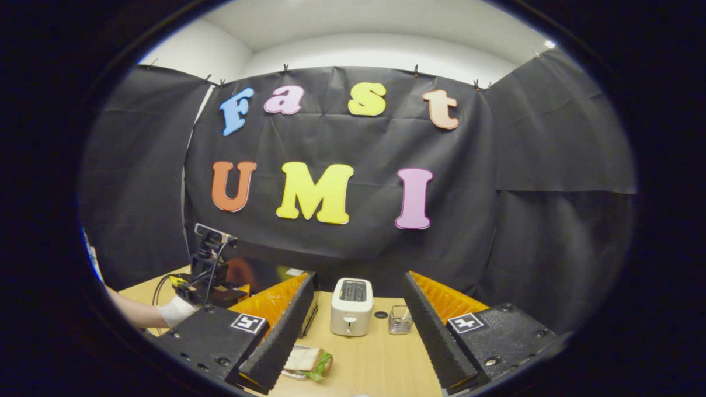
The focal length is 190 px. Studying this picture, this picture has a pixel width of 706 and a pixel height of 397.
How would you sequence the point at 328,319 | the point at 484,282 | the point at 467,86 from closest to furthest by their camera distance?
the point at 328,319 < the point at 484,282 < the point at 467,86

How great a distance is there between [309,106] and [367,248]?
0.843 metres

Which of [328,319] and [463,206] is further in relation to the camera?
[463,206]

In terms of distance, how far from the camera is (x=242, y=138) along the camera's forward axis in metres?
0.841

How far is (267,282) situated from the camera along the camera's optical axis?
46.6 centimetres

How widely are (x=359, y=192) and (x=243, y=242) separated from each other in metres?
0.644

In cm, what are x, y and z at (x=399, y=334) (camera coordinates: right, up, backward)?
(15.6, -51.6, -44.6)

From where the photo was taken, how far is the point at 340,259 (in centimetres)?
79.0

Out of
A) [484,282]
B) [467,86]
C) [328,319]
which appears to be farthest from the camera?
[467,86]

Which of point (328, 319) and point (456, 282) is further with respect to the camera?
point (456, 282)

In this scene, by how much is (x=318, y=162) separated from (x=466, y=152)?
73.1 cm

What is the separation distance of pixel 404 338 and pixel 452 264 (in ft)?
1.563

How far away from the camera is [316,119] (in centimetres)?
83.5

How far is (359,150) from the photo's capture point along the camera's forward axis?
82.2cm

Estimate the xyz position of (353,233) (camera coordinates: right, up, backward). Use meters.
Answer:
(0.003, -0.173, -0.793)

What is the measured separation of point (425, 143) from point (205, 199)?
125.8 centimetres

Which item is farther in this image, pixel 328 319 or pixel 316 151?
pixel 316 151

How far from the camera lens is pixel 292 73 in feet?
2.780

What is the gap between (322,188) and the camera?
2.695 feet

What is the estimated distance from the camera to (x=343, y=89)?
836mm

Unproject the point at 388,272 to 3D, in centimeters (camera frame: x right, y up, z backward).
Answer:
(16.2, -38.1, -77.1)

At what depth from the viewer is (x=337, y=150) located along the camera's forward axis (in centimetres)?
82.7

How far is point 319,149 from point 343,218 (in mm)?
377
